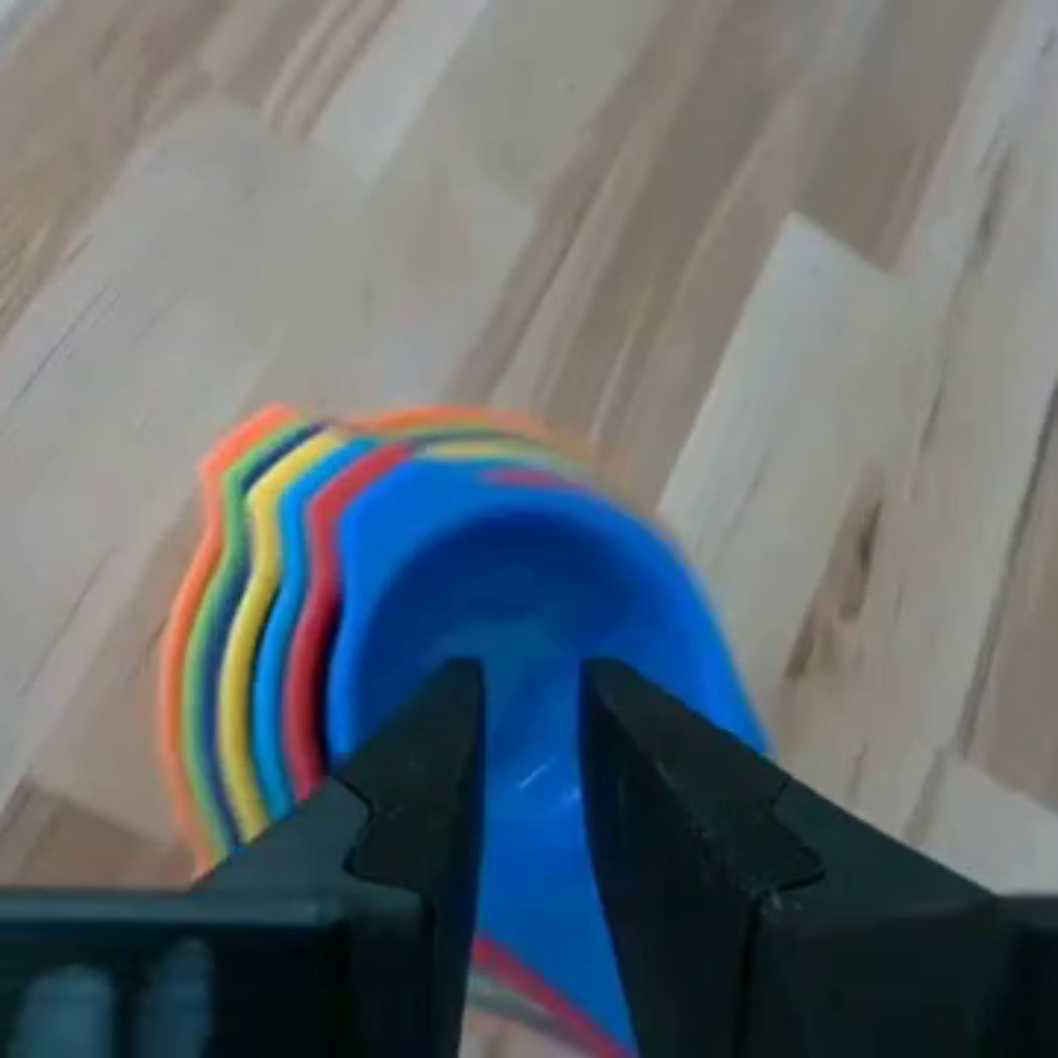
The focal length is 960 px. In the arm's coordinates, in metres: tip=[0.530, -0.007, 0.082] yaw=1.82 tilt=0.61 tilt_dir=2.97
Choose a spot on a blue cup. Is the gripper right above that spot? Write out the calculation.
Blue cup: pixel (521, 636)
Going straight down, the gripper lands at: (390, 716)
Error right in the image ~ 0.005 m
Error up in the image ~ 0.010 m
Image right, in the arm's axes = (cos(yaw), sin(yaw)) = (cos(1.82), sin(1.82)) = (-0.247, 0.969)
Image up, in the arm's axes = (-sin(yaw), cos(yaw)) = (-0.969, -0.247)
Move = error right * image right + error up * image up = 0.005 * (-0.247, 0.969) + 0.010 * (-0.969, -0.247) = (-0.011, 0.002) m
Goal = tip + move = (0.530, -0.007) + (-0.011, 0.002) = (0.519, -0.005) m
Distance to move = sqrt((-0.011)**2 + 0.002**2) = 0.011 m
Lined up (within 0.02 m)? 0.011 < 0.02, so yes
